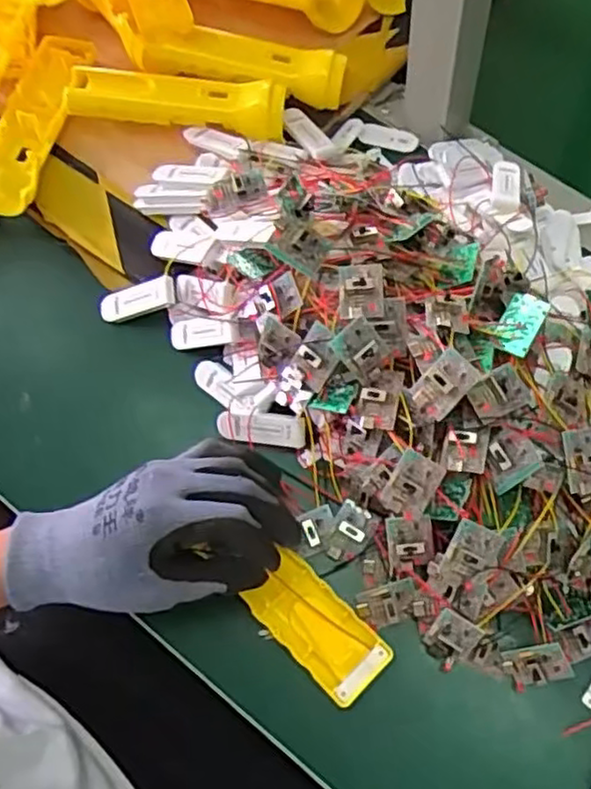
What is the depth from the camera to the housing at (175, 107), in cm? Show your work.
Edges: (67, 94), (283, 112)
Physical size parallel to the image plane ≈ 16.9 cm
Apparent size = √((283 - 67)² + (112 - 94)²) = 217 px
Focal length ≈ 700 px
Depth = focal length × physical size / apparent size = 700 × 16.9 / 217 = 54.5 cm
